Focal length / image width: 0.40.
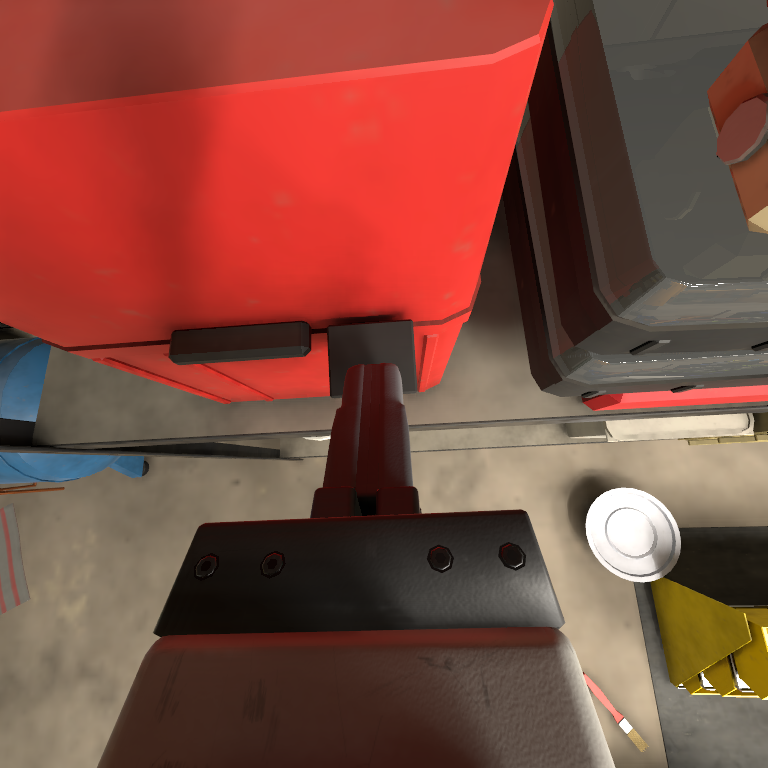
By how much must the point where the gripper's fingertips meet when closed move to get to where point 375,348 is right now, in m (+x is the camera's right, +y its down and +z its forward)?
(0.000, -0.015, 0.020)

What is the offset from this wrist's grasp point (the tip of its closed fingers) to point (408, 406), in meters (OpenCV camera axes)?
(0.028, 0.023, 0.191)

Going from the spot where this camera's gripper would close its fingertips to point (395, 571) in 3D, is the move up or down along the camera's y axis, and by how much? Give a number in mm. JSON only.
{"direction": "down", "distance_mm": 35}

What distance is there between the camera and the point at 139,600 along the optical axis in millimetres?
1068

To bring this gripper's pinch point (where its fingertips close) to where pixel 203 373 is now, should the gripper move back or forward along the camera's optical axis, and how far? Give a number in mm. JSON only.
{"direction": "forward", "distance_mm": 104}

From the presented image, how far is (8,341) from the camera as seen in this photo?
806 millimetres

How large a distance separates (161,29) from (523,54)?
7.8 cm

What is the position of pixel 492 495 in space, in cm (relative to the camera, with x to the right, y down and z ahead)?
(35.0, 36.0, 106.7)

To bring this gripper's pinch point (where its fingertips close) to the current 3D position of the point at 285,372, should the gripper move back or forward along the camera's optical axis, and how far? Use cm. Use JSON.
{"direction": "forward", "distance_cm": 11.1}

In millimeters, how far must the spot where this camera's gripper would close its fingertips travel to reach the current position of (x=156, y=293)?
95

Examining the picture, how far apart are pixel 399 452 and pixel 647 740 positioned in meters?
1.43

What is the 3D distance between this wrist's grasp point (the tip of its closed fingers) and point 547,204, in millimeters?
181

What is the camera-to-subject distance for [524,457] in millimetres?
1087

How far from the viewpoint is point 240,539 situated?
67 millimetres

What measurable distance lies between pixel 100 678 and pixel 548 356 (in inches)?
61.97

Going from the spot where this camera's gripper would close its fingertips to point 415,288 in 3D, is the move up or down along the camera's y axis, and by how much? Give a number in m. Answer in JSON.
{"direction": "up", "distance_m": 0.038}

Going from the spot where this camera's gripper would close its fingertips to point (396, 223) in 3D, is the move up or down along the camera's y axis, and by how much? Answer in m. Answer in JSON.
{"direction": "up", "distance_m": 0.048}

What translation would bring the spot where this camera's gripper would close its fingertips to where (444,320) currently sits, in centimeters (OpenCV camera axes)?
(3.4, -3.0, 3.6)

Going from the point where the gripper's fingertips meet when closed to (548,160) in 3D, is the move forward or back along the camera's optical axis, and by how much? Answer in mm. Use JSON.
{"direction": "forward", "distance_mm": 82}

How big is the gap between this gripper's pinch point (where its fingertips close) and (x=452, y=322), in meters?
0.06
